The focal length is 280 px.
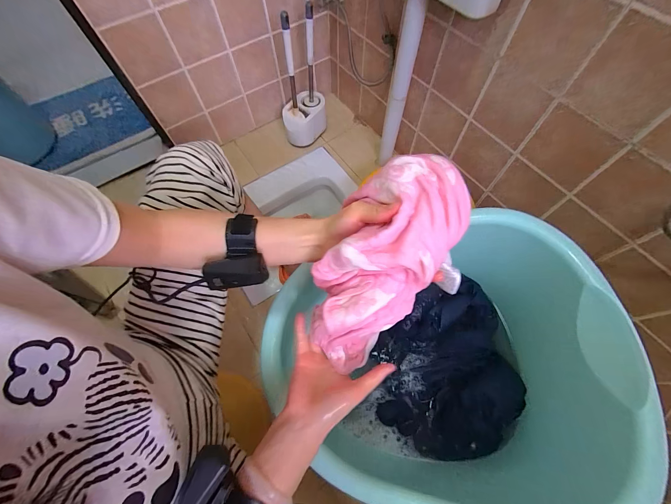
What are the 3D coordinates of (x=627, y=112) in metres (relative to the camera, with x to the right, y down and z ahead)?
(0.498, -0.238, 0.483)

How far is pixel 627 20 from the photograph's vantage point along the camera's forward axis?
432 mm

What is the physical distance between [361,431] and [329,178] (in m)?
0.808

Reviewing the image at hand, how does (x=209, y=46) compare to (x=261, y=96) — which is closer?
(x=209, y=46)

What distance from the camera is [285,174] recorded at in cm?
108.9

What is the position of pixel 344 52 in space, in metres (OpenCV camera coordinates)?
(0.033, -0.723, 1.031)

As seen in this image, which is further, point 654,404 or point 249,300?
point 249,300

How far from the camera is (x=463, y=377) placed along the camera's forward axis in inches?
22.17

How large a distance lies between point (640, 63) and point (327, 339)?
63.8 cm

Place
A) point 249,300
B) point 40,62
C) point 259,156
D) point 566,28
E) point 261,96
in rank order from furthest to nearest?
point 40,62, point 259,156, point 261,96, point 249,300, point 566,28

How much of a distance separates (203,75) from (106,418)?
101.5cm

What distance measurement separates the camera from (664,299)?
1.935 feet

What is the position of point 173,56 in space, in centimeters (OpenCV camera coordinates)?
(-45.8, -55.1, 80.0)

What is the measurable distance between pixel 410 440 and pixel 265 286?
533 millimetres

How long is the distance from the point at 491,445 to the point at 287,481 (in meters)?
0.420

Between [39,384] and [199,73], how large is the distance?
99.9 centimetres

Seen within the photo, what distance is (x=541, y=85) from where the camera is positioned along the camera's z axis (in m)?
0.571

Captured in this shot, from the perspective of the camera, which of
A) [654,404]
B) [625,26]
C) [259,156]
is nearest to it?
[654,404]

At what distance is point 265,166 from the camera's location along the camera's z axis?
1.206 m

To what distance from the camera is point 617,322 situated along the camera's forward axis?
1.344ft

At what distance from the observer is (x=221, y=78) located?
0.948 m

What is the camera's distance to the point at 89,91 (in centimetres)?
124.0

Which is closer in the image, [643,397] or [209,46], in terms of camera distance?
[643,397]
